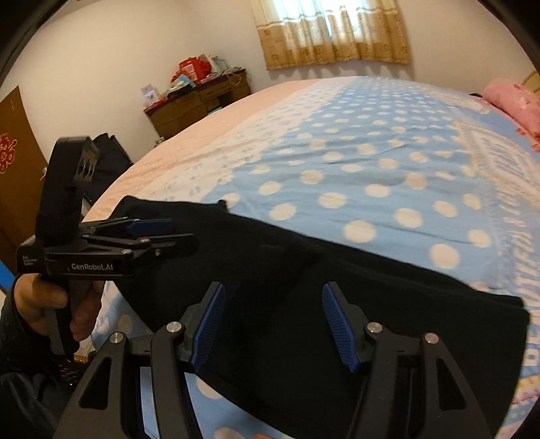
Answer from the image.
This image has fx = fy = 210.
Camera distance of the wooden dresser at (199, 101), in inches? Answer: ~65.9 inches.
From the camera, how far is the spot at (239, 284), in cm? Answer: ~17.2 centimeters.
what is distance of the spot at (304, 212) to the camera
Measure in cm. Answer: ~22.4 centimeters.
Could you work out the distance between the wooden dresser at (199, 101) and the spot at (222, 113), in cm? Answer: ~128.5 centimeters.
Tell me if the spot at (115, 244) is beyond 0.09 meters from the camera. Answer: Yep.
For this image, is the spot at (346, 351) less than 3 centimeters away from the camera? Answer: Nope.
